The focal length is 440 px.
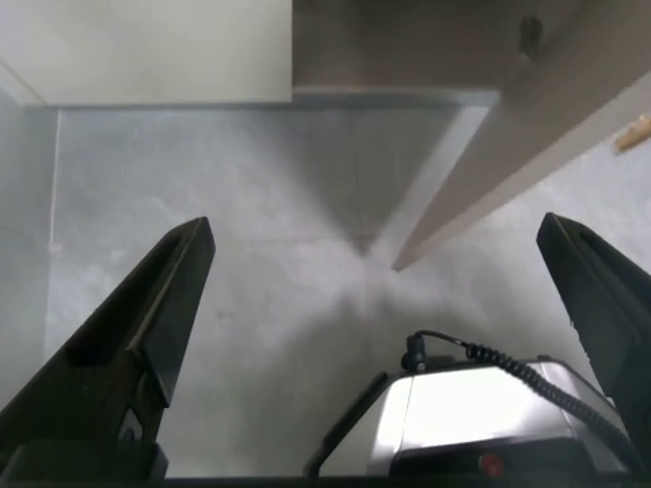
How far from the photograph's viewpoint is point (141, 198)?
31.49 inches

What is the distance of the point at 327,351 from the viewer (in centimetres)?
79.0

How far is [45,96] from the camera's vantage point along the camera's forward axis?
68.5 centimetres

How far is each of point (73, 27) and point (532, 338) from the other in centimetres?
87.5

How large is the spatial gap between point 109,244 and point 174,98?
0.912 ft

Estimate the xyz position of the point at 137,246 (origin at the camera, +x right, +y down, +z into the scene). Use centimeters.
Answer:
(-32.8, 0.3, 78.6)

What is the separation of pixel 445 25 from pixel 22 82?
0.66m

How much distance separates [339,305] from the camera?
803 mm

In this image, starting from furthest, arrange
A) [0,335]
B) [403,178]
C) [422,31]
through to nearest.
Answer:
[403,178] > [422,31] > [0,335]

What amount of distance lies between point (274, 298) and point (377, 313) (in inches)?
7.44

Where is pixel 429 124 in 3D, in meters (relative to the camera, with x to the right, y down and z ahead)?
(0.208, -0.242, 0.880)

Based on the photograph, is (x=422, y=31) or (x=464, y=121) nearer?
(x=422, y=31)

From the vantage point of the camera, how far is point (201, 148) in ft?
2.71

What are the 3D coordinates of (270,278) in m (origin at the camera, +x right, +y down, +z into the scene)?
(-0.099, 0.061, 0.801)

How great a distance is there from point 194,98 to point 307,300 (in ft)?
1.27

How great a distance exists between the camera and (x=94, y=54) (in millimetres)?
600

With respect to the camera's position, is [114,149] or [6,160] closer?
[6,160]

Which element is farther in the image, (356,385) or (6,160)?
(356,385)

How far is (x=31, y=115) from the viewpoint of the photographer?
0.72m

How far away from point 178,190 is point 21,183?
0.23m

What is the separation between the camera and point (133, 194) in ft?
2.62

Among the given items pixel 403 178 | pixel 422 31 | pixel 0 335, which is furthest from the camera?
pixel 403 178

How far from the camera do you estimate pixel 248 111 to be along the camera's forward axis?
0.85m
